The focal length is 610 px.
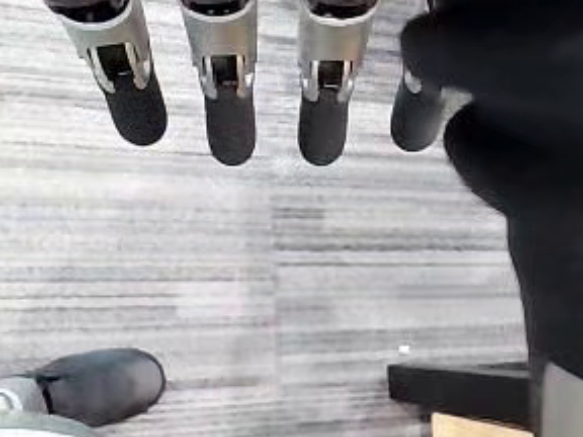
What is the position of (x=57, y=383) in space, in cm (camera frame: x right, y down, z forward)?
(-20.5, 14.4, 52.2)

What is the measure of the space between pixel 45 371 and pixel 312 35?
0.485m

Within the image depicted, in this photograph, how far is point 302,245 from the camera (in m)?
0.654

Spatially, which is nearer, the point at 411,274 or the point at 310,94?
the point at 310,94

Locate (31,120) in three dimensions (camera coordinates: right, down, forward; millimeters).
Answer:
(-247, -91, 601)

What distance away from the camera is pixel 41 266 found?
575mm

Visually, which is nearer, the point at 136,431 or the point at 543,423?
the point at 543,423

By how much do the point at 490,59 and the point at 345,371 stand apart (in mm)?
608

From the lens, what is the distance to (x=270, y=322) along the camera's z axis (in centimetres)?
62.7

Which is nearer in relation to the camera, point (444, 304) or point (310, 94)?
point (310, 94)

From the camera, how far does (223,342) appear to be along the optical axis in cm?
60.9

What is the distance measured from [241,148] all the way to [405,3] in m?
0.603

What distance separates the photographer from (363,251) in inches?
26.46

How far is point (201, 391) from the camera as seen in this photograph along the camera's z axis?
0.593 m

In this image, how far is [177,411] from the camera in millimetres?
582

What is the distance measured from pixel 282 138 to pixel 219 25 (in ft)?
1.702

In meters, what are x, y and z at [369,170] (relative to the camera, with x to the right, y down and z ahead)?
(0.087, -0.051, 0.694)

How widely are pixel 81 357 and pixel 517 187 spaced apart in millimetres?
556

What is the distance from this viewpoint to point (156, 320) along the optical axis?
23.42 inches

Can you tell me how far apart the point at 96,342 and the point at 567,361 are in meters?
0.561

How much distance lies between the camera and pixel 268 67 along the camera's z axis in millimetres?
686

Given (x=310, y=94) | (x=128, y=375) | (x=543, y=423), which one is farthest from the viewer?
(x=128, y=375)

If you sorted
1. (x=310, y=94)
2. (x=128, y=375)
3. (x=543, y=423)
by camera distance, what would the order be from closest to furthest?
(x=543, y=423) < (x=310, y=94) < (x=128, y=375)
